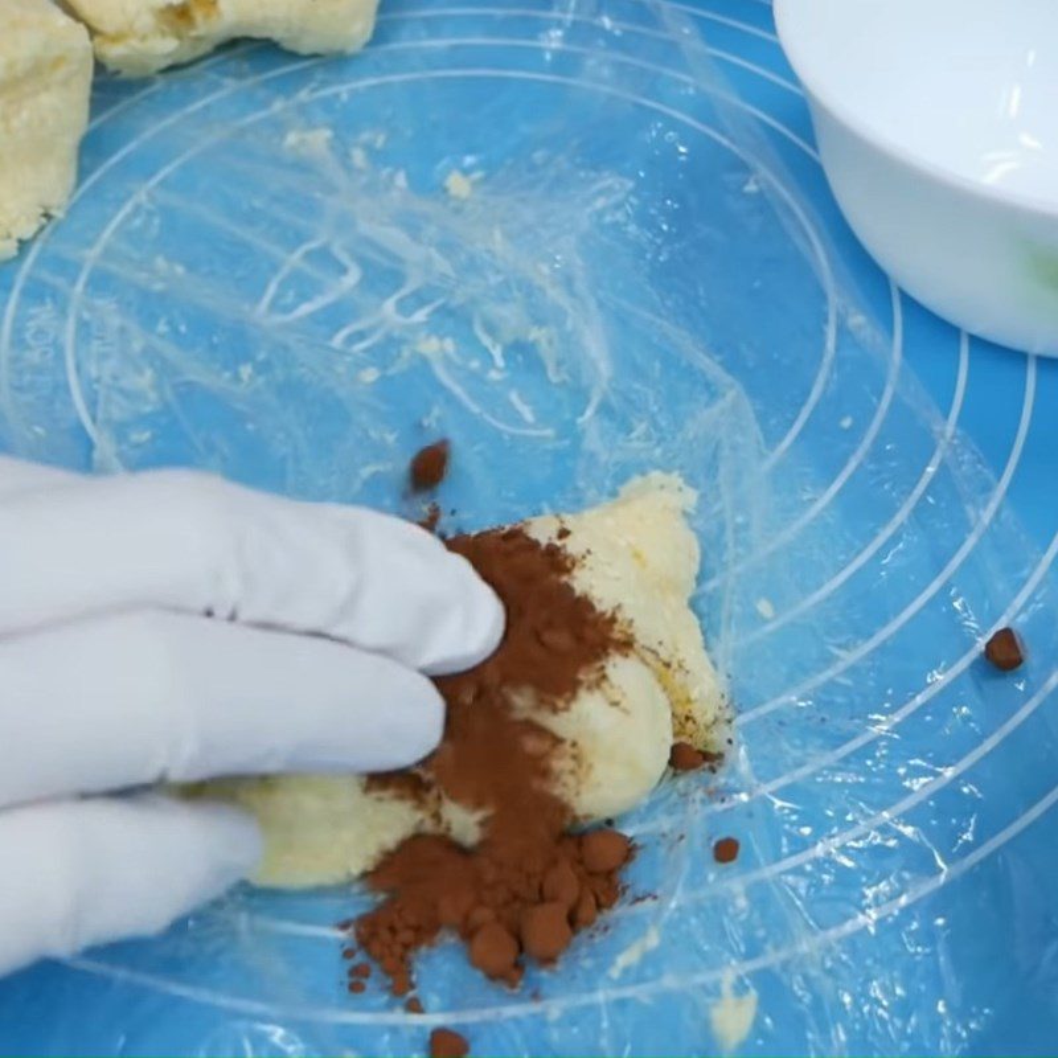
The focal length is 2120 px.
Determine whether the cocoa powder pile at pixel column 505, row 786 is wider than 21 mm.
A. Yes
B. No
A

real length of the cocoa powder pile at pixel column 505, row 786?
A. 65 mm
B. 42 mm
C. 100 mm
D. 154 mm
A

